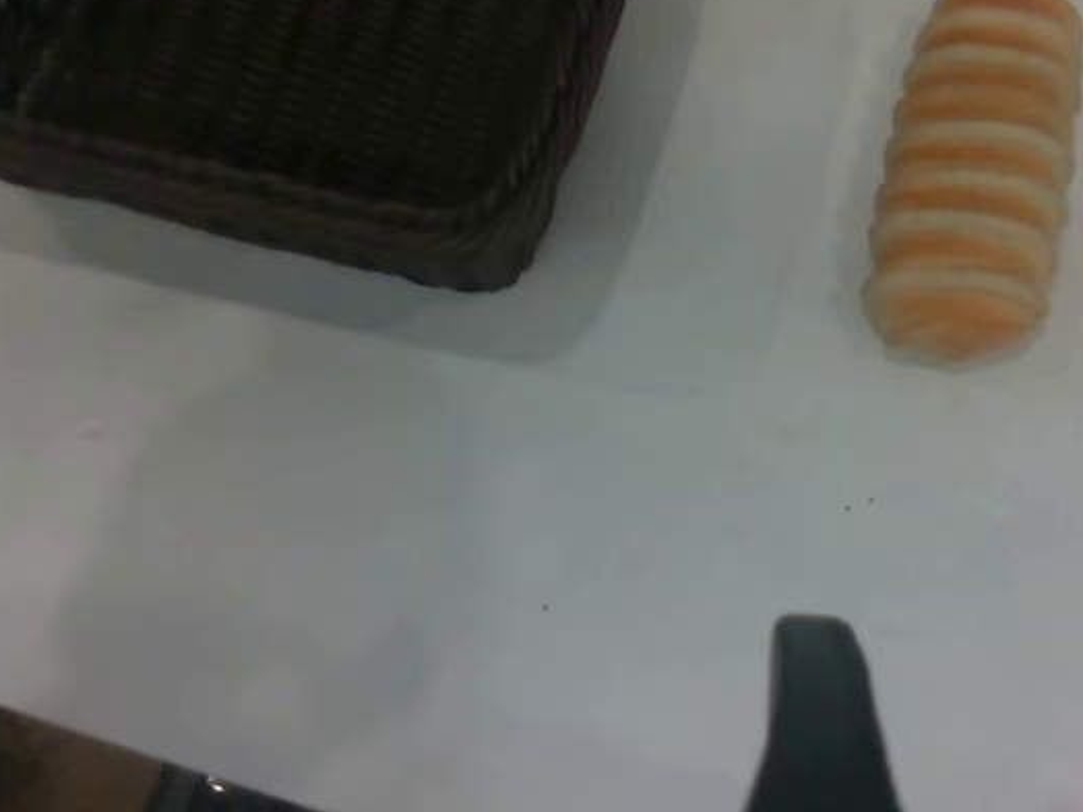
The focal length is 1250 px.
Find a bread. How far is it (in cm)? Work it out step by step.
Position in the image: (968, 205)
Opposite edges: (886, 152), (1068, 184)
Apparent size = √((1068 − 886)² + (184 − 152)²) = 185 px
Real size ≈ 6.2 cm
Depth = focal length × real size / apparent size = 1250 × 6.2 / 185 = 41.9 cm
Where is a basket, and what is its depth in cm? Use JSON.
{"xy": [339, 73], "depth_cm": 50.5}
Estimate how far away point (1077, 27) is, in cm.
45.2
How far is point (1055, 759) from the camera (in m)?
0.404
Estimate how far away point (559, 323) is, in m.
0.479
